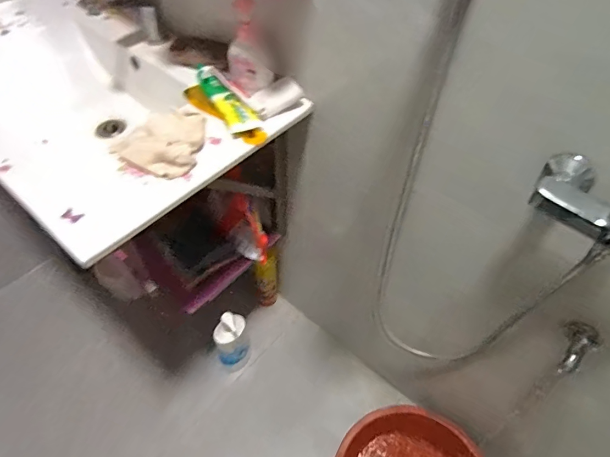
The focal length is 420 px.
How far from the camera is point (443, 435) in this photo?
44.73 inches

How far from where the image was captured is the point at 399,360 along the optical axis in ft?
3.910

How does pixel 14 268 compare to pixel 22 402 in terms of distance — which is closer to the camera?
pixel 22 402

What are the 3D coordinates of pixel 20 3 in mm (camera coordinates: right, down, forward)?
(-700, -554, 1040)

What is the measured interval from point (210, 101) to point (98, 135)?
35.9 cm

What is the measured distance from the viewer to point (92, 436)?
1.212m

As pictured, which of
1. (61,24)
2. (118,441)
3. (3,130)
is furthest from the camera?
(118,441)

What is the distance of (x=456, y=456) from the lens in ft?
3.614

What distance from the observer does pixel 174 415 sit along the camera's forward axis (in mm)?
1225

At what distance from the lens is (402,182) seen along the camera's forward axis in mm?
713

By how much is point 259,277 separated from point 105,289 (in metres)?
0.512

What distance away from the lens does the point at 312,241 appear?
1.480 metres

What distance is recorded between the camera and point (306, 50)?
2.369ft

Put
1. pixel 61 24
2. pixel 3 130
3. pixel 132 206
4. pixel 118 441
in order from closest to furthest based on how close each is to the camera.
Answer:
pixel 132 206 < pixel 3 130 < pixel 61 24 < pixel 118 441

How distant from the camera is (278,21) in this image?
719 mm

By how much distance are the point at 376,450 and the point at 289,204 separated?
700mm

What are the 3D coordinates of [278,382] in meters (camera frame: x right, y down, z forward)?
(-0.076, 0.448, 1.227)

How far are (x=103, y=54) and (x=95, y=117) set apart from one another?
0.544 ft

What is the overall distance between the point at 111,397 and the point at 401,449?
853 millimetres

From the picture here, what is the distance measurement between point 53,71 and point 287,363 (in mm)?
972

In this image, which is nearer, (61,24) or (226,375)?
(61,24)

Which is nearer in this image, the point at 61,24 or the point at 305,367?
the point at 61,24

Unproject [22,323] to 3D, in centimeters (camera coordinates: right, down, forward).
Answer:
(-91.0, 30.8, 136.3)
